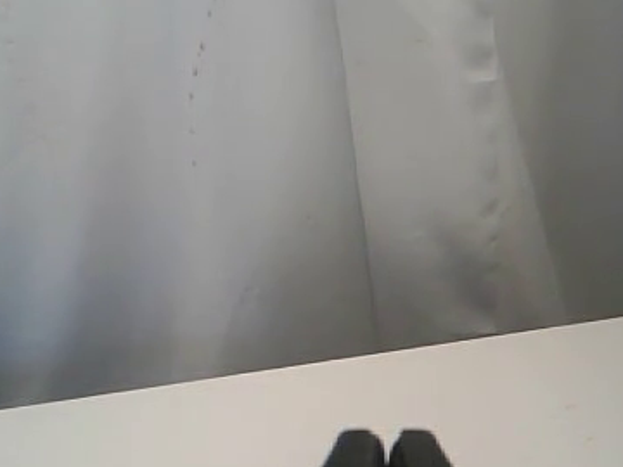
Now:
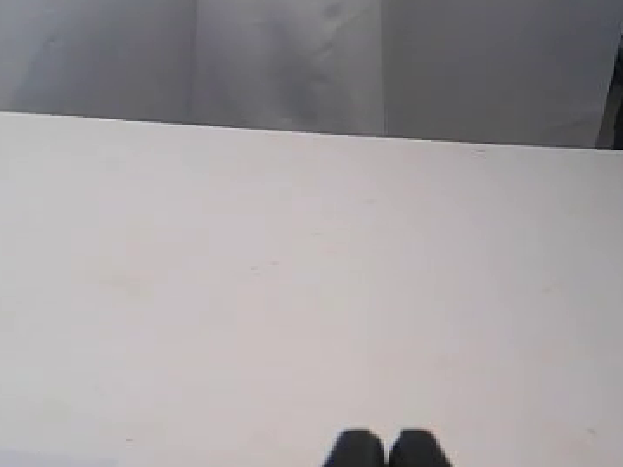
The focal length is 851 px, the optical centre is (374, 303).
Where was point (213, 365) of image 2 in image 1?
out of view
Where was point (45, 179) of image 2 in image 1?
[263, 444]
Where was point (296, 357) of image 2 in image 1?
out of view
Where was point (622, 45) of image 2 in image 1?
out of view
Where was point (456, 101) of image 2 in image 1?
out of view
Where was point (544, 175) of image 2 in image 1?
out of view
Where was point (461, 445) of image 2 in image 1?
out of view
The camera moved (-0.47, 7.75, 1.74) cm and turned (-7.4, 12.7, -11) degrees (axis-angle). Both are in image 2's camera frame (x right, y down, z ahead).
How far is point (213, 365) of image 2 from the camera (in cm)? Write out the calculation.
Same point in image 1: out of view, so can't triangulate
Depth by eye ≈ 42.2 cm
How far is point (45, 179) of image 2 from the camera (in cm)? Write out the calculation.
Same point in image 1: (263, 444)
Lens distortion: small
Without the rotation = (263, 444) rotated by (7.4, -12.7, 11) degrees = (50, 295)
Disparity in y = 295 − 179 = 116 px
Pixels from centre = 295 − 303 = -8 px
Depth = (focal length × move down − pixels from centre × move ahead) ÷ disparity = (851 × 7.75 − (-8) × 1.74) ÷ 116 = (6595.25 − (-13.92)) ÷ 116 = 6609.17 ÷ 116 = 57.0 cm
